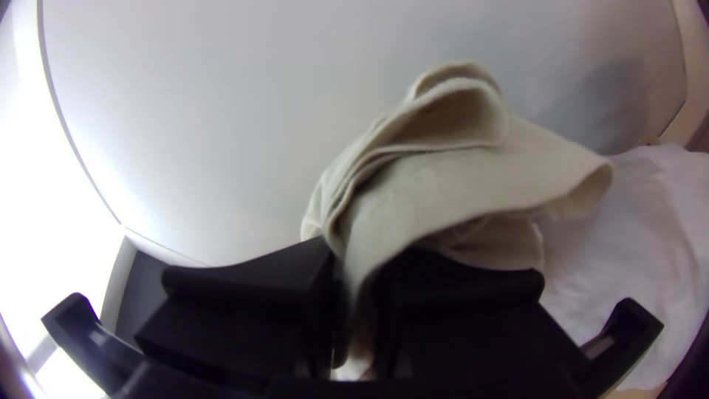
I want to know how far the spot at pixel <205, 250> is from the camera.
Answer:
87.5 cm
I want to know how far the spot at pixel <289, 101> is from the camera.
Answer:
35.9 cm
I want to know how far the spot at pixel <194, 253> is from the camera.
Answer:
93.8 cm
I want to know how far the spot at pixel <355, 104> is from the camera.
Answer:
35.9 cm
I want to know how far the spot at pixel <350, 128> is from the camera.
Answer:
39.2 cm
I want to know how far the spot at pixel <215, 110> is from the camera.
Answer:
36.9 cm
